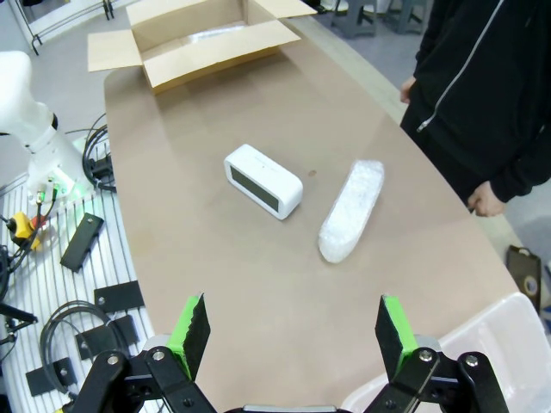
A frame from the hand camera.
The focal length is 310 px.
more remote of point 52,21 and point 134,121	point 52,21
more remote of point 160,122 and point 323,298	point 160,122
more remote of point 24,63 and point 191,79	point 191,79
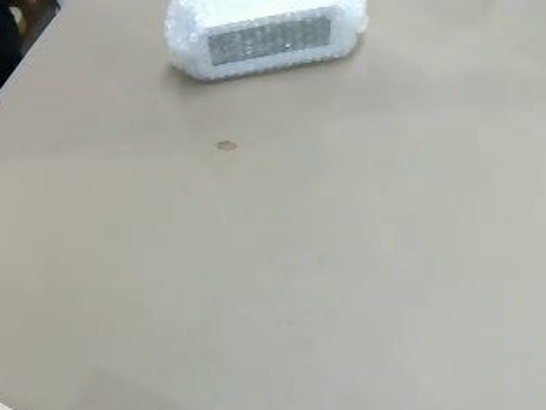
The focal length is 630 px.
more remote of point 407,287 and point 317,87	point 317,87
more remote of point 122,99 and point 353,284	point 122,99
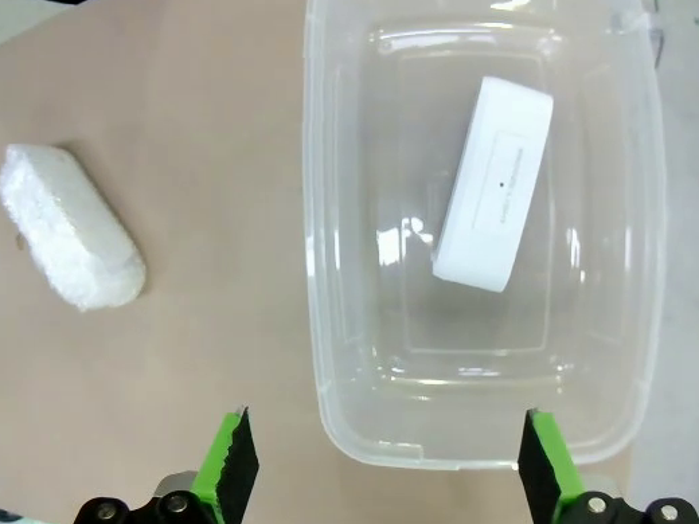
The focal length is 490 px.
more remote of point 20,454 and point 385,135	point 20,454
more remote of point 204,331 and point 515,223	point 204,331
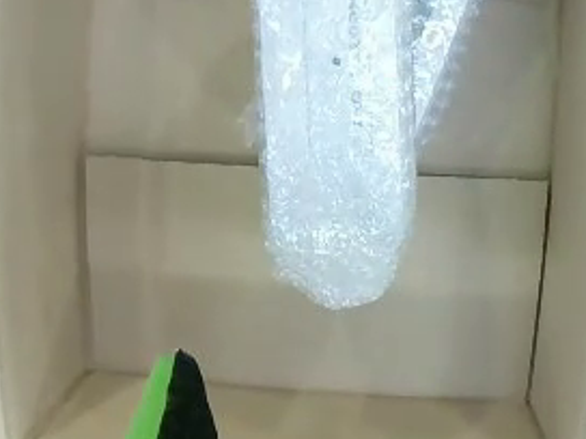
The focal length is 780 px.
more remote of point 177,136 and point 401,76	point 177,136
